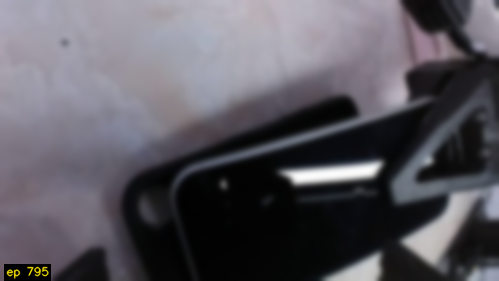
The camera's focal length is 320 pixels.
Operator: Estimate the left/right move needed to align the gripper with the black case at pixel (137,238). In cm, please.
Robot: Left 4.1 centimetres.
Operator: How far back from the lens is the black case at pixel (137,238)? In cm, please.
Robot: 11.3 centimetres.
